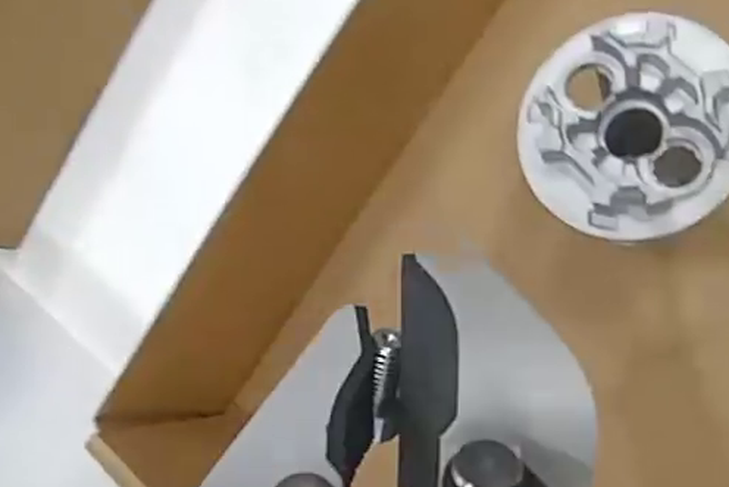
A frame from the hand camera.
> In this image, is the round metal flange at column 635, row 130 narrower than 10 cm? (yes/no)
Yes.
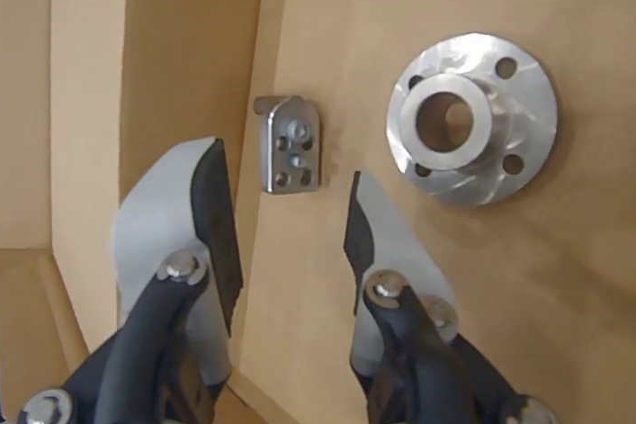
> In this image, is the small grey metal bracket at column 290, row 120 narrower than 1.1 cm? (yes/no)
No.
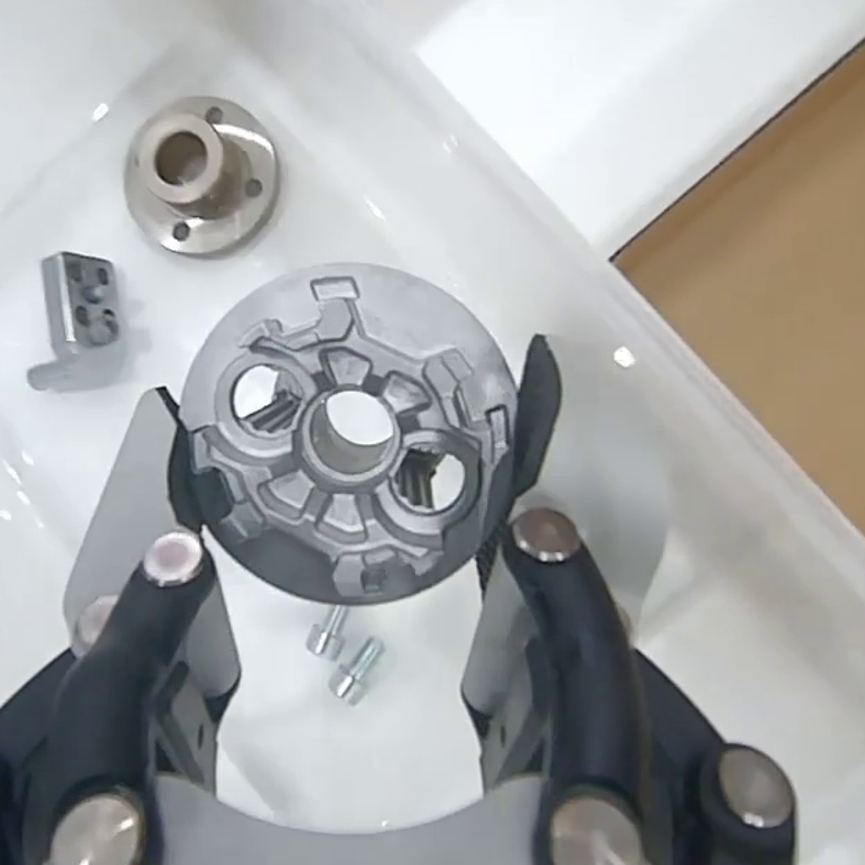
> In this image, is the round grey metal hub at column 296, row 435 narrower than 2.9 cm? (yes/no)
No.
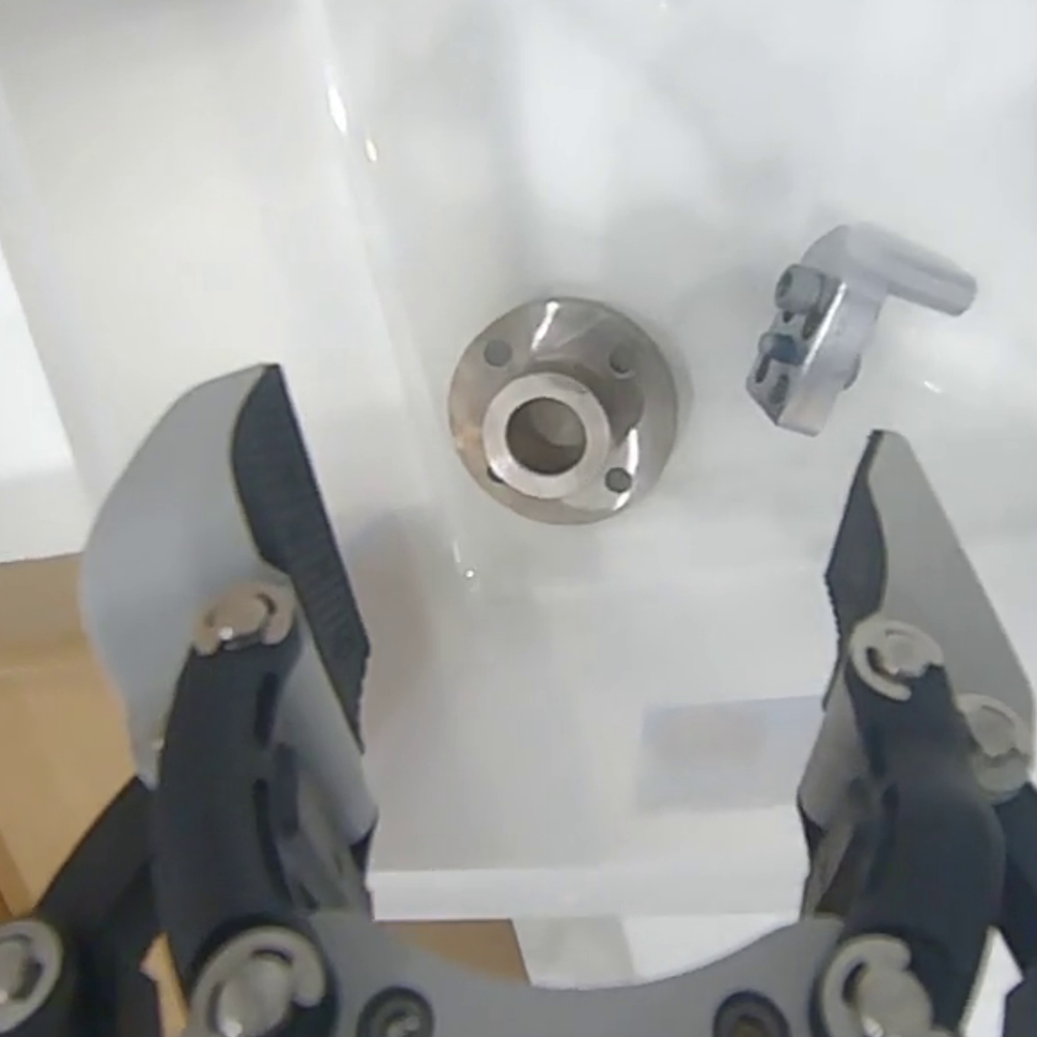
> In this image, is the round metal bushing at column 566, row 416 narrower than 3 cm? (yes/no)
No.
